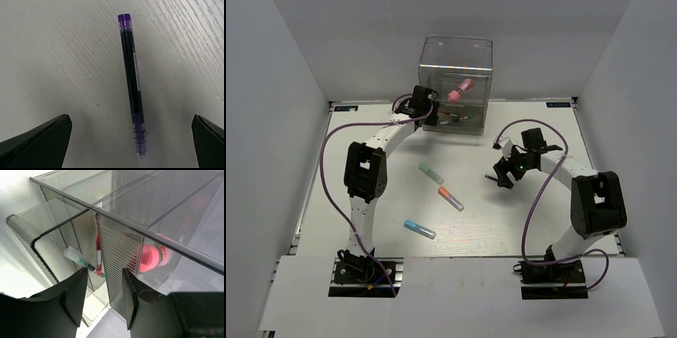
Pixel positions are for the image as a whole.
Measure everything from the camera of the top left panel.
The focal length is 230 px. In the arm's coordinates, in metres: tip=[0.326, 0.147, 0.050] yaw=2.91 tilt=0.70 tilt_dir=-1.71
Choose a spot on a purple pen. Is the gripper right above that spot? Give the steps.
Purple pen: at (132, 92)
Spot straight below the gripper: (136, 108)
Error right in the picture ≈ -0.004 m
Error up in the picture ≈ 0.013 m
Picture right, in the arm's axes = (cos(yaw), sin(yaw)) = (cos(2.91), sin(2.91)) = (-0.973, 0.230)
Picture up, in the arm's axes = (-sin(yaw), cos(yaw)) = (-0.230, -0.973)
Move = error right × picture right + error up × picture up = -0.004 × (-0.973, 0.230) + 0.013 × (-0.230, -0.973) = (0.001, -0.014) m
New position = tip + move = (0.326, 0.147) + (0.001, -0.014) = (0.327, 0.133) m
Distance to move = √(0.001² + (-0.014)²) = 0.014 m
Lined up (within 0.02 m)? 0.014 < 0.02, so yes
